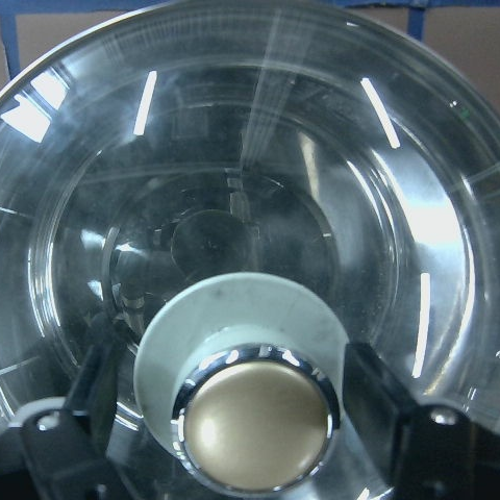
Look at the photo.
Query: tool tip to the knob at (256, 421), distance please
Result: That's about 37 millimeters.
